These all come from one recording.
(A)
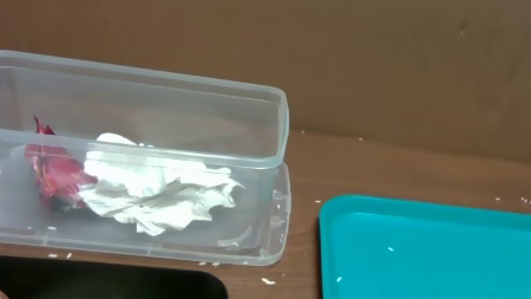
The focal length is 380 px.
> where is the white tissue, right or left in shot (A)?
Left
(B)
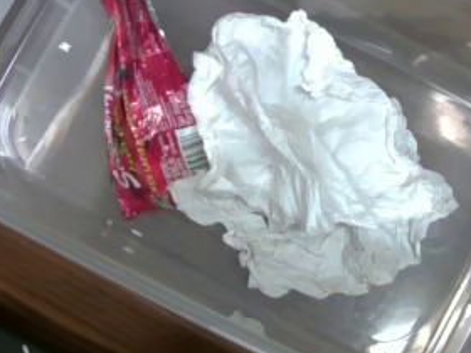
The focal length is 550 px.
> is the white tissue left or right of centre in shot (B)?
Right
